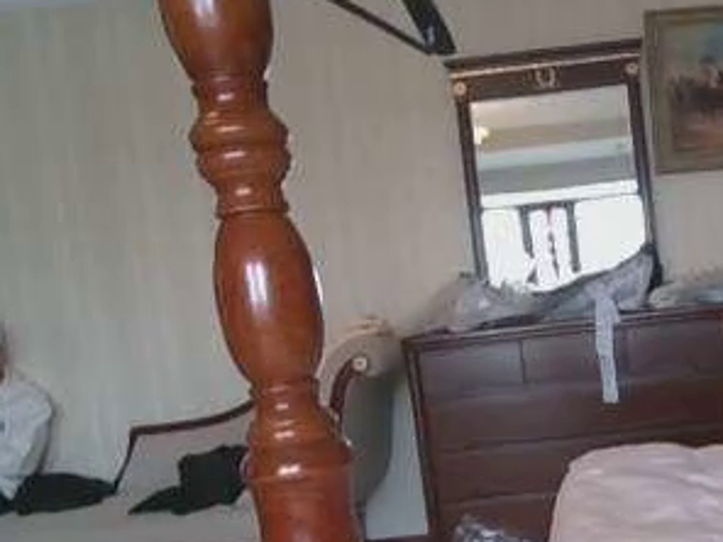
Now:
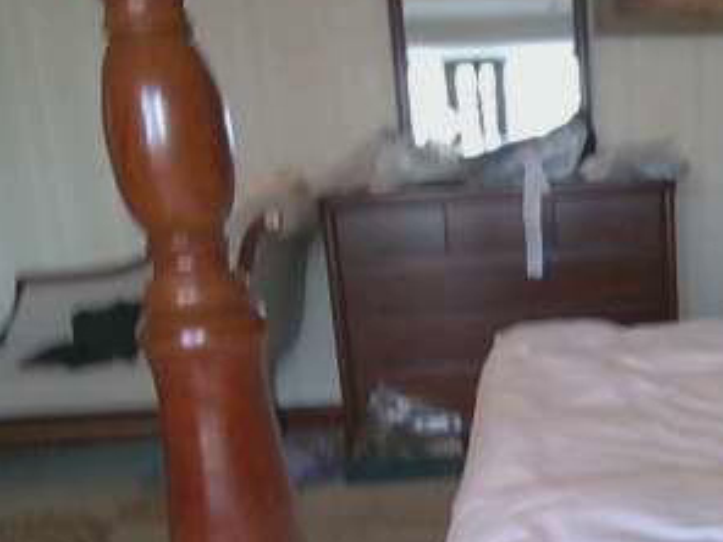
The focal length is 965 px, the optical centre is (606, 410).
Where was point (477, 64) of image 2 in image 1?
[548, 208]
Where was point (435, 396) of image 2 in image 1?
[518, 526]
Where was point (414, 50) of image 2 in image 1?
[488, 199]
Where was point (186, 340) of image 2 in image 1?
[284, 472]
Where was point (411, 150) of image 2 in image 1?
[488, 290]
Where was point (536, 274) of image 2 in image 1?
[611, 401]
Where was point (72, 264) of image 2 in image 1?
[179, 415]
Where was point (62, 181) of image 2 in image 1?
[171, 340]
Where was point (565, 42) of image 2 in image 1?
[629, 182]
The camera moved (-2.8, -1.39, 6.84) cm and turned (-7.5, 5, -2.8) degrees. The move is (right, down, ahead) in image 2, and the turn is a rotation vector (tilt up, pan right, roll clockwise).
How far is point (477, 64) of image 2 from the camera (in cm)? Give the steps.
Match in image 1: (548, 208)
Lens distortion: small
Corrected for the turn = (548, 208) rotated by (7.5, -5, 2.8) degrees = (473, 64)
Shift in x = 473 - 477 = -4 px, too small to triangulate
Depth by eye ≈ 349.7 cm
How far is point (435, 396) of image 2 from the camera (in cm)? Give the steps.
Match in image 1: (518, 526)
Lens distortion: small
Corrected for the turn = (518, 526) rotated by (7.5, -5, 2.8) degrees = (430, 393)
Shift in x = 430 - 435 = -5 px, too small to triangulate
Depth by eye ≈ 331.5 cm
